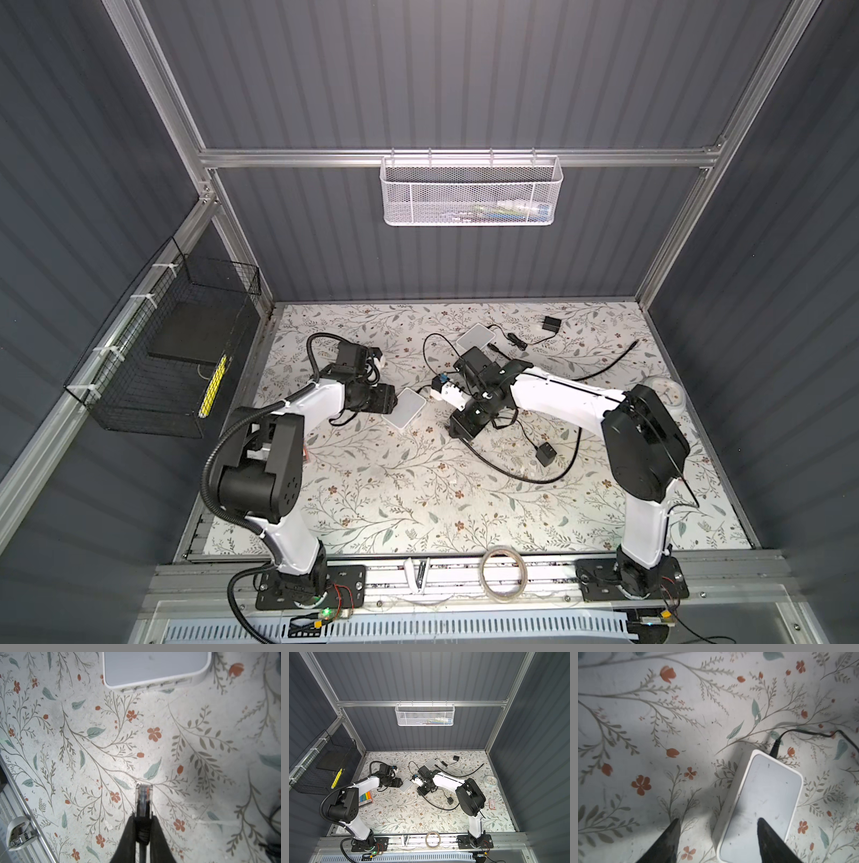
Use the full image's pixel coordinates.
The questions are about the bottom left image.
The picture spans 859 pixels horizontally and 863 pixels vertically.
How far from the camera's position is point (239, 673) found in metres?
0.10

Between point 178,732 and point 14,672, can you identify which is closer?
point 178,732

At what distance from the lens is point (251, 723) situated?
4.18 inches

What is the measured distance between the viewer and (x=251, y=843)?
11.8cm

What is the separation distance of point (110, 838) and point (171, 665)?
0.21m

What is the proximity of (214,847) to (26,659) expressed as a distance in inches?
14.32

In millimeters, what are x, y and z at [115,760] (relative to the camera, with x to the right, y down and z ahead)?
(-33, 3, 159)

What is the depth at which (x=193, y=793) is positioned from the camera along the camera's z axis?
13.1 centimetres

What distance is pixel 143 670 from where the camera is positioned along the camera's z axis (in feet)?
0.37

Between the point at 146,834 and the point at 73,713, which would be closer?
the point at 146,834

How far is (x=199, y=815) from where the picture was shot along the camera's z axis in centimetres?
13.2

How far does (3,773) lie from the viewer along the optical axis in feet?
0.82

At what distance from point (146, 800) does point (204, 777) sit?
77 mm

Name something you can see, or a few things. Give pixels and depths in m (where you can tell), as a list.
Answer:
- switch (156, 668): 0.109 m
- clear plug (143, 797)

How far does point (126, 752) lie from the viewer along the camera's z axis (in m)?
0.15

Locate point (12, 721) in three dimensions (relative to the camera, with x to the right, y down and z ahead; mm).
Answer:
(-237, -62, 223)

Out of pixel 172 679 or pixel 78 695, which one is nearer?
pixel 172 679

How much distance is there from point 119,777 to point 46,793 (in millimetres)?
150
